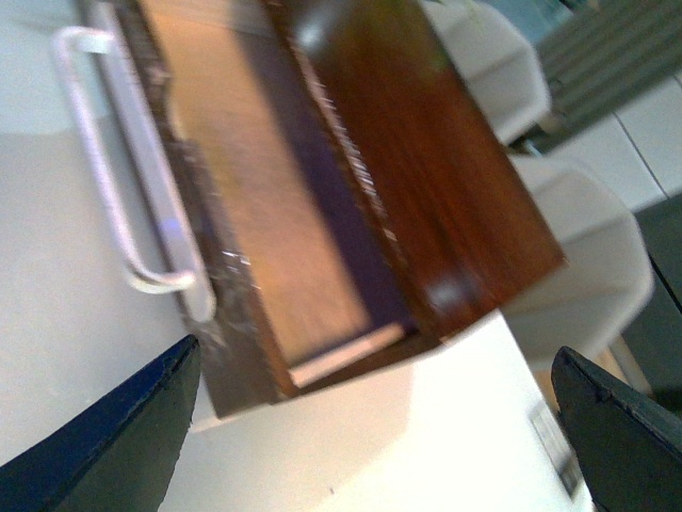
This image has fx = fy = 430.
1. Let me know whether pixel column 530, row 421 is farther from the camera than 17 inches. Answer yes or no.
Yes
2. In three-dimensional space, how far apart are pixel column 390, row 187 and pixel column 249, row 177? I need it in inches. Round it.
~4 inches
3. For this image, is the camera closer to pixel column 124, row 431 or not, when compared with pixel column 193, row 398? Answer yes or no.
Yes
